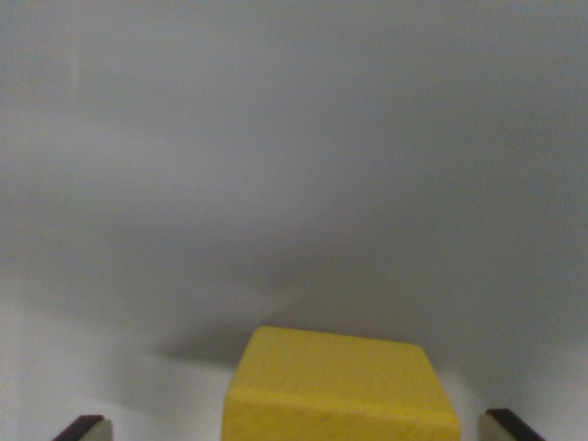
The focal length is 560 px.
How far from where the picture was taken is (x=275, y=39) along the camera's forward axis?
13.7 cm

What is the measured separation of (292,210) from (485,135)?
0.050 metres

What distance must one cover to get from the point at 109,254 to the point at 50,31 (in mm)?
57

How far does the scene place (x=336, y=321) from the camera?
5.68 inches

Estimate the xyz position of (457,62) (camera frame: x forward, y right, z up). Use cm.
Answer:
(13.6, 3.8, 3.9)

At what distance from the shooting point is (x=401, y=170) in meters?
0.139

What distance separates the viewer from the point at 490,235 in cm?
14.0

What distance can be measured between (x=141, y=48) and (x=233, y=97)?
26 mm

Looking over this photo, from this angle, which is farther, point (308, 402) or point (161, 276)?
point (161, 276)

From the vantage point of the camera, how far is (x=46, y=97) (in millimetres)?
142

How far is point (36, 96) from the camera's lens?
14.2 cm

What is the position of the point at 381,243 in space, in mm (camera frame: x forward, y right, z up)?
(141, 21, -4)

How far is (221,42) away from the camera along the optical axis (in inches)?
5.44

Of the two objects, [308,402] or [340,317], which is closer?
[308,402]

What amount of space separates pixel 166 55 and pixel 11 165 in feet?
0.160

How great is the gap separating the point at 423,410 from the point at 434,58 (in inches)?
3.19

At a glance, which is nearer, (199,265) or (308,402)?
(308,402)

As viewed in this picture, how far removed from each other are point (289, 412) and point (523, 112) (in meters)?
0.089

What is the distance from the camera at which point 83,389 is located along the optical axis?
5.90 inches

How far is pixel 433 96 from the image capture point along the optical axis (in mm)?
137

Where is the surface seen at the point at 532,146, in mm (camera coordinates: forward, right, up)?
(137, 57, 19)
